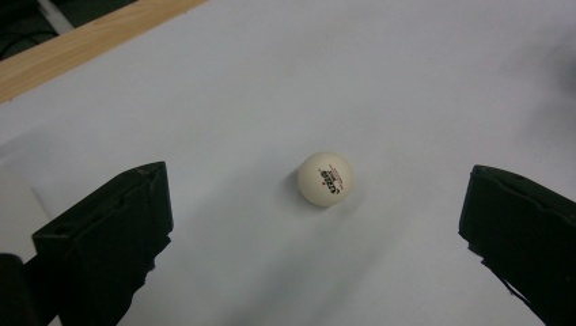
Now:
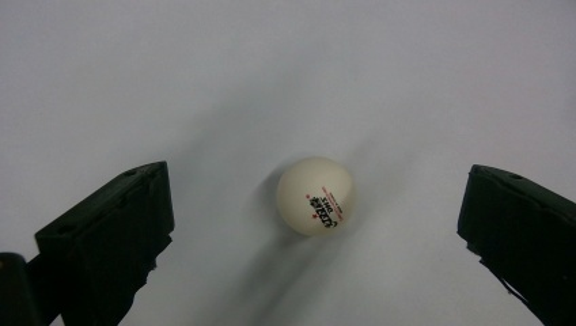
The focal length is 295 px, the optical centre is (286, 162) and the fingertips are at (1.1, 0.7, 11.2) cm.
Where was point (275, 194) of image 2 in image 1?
[297, 179]
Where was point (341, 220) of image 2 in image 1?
[342, 189]
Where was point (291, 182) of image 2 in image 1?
[307, 164]
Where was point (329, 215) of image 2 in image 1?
[333, 183]
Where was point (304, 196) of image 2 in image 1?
[317, 170]
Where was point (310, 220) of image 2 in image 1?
[320, 187]
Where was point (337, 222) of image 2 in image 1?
[339, 190]
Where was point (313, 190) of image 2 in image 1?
[322, 166]
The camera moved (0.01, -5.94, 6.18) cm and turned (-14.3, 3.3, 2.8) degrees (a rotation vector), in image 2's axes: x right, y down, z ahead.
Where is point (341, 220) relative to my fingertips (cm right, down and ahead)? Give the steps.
In image 1: (342, 189)
Lens distortion: small
With the camera's turn undone = (342, 189) rotated by (14.3, -3.3, -2.8) degrees = (324, 113)
Parallax in y = 113 - 220 = -107 px
Pixels from centre = 113 - 162 = -49 px
Depth = (focal length * move down - pixels from centre * move ahead) / parallax = (295 * (-5.94) - (-49) * 6.18) / (-107) = (-1752.3 - (-302.82)) / (-107) = -1449.48 / (-107) = 13.5 cm
Right of the camera = (x - centre x) * depth / focal length = (341 - 286) * 13.5 / 295 = 2.5 cm
Down from the camera = (y - centre y) * depth / focal length = (220 - 162) * 13.5 / 295 = 2.7 cm
Offset = (right, down, depth) - fingertips = (2.5, 2.7, 13.5) - (1.1, 0.7, 11.2) = (1.4, 2.0, 2.3) cm
If I closed now, would that point be between the fingertips? no
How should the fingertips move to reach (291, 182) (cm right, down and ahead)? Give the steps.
In image 1: (307, 164)
Lens distortion: small
With the camera's turn undone = (307, 164) rotated by (14.3, -3.3, -2.8) degrees = (289, 88)
Parallax in y = 88 - 182 = -94 px
Pixels from centre = 88 - 162 = -74 px
Depth = (focal length * move down - pixels from centre * move ahead) / parallax = (295 * (-5.94) - (-74) * 6.18) / (-94) = (-1752.3 - (-457.32)) / (-94) = -1294.98 / (-94) = 13.8 cm
Right of the camera = (x - centre x) * depth / focal length = (291 - 286) * 13.8 / 295 = 0.2 cm
Down from the camera = (y - centre y) * depth / focal length = (182 - 162) * 13.8 / 295 = 0.9 cm
Offset = (right, down, depth) - fingertips = (0.2, 0.9, 13.8) - (1.1, 0.7, 11.2) = (-0.9, 0.2, 2.6) cm
If I closed now, would that point be between the fingertips? no
